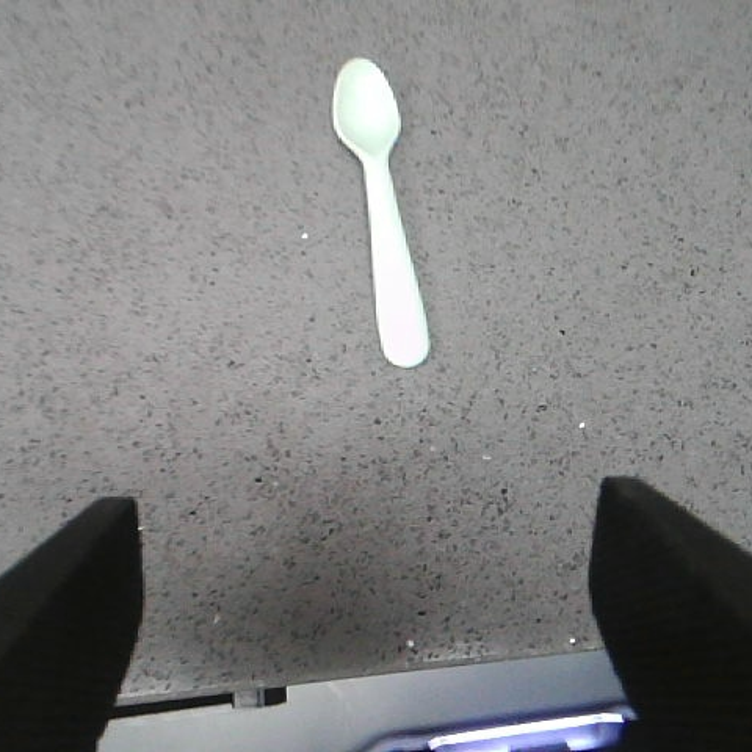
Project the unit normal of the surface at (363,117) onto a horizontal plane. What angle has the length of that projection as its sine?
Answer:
~5°.
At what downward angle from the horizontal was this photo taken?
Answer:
~71°.
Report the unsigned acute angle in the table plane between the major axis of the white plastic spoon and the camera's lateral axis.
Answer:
~79°.
